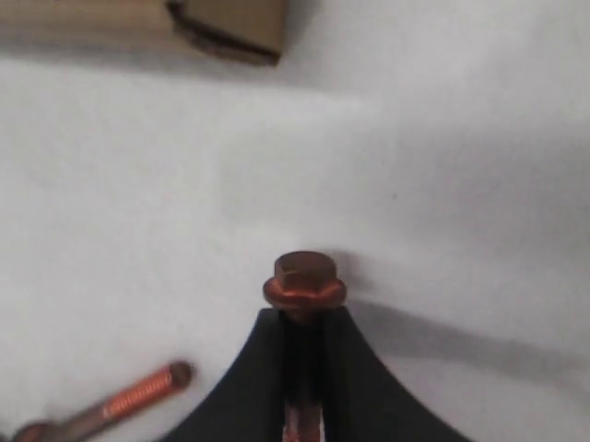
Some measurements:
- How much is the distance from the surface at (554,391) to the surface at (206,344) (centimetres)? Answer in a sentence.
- The Euclidean distance from the surface at (554,391) to the surface at (206,344) measures 10.1 centimeters.
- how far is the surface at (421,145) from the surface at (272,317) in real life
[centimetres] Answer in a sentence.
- A string stretched from the surface at (272,317) to the surface at (421,145) would measure 5.8 centimeters.
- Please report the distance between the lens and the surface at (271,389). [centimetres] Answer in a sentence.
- From the look of it, the surface at (271,389) is 8.2 centimeters from the camera.
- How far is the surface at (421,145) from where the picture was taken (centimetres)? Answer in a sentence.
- Measured from the camera, the surface at (421,145) is 11.9 centimeters away.
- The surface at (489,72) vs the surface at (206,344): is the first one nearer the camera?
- Yes
